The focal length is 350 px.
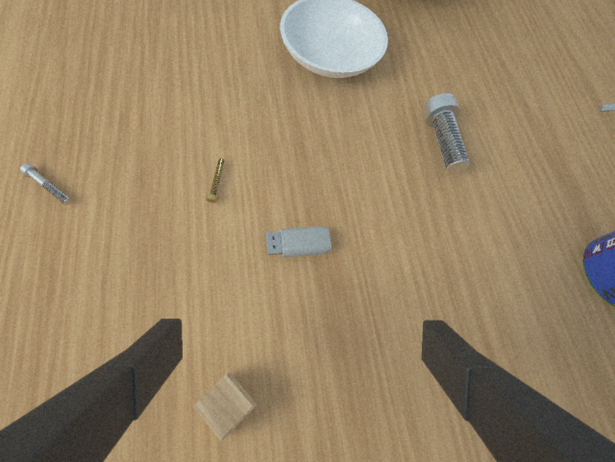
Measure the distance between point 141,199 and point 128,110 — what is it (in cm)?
7.3

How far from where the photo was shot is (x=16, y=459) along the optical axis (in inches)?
2.43

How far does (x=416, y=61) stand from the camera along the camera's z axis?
30.2cm

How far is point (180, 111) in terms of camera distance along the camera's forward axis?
0.832ft

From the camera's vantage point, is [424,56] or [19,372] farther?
[424,56]

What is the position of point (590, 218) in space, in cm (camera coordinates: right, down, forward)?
(20.8, -0.9, 25.8)

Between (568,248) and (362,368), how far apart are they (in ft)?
0.561

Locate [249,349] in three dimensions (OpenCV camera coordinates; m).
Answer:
(-0.032, 0.066, 0.196)

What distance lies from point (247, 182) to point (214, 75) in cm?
9.7

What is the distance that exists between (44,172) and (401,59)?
0.281 metres

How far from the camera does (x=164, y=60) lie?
27.0 cm

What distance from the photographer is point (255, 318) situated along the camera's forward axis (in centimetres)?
20.3

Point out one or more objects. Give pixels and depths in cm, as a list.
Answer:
- plug (299, 242): 21.5 cm
- bolt (215, 183): 22.8 cm
- block (225, 406): 16.6 cm
- bowl (333, 37): 29.6 cm

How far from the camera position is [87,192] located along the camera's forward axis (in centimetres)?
22.1

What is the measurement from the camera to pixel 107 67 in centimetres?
26.1

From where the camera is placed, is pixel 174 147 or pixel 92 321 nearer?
pixel 92 321

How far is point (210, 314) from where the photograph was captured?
201 mm

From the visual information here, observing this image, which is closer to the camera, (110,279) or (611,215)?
(110,279)
